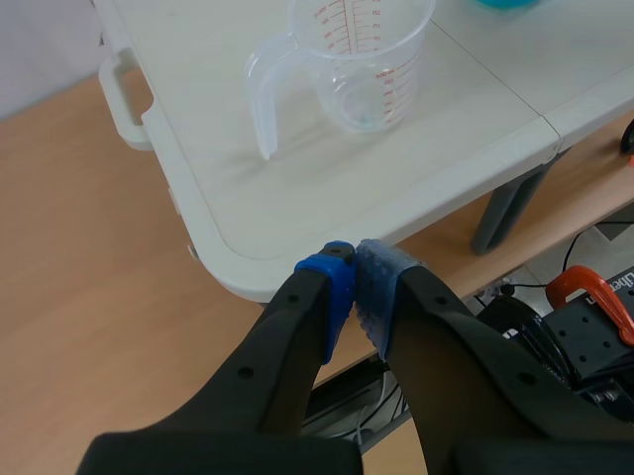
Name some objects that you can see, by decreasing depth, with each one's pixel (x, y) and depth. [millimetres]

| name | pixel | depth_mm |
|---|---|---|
| orange clamp | [575, 278] | 435 |
| clear plastic measuring cup | [362, 58] | 228 |

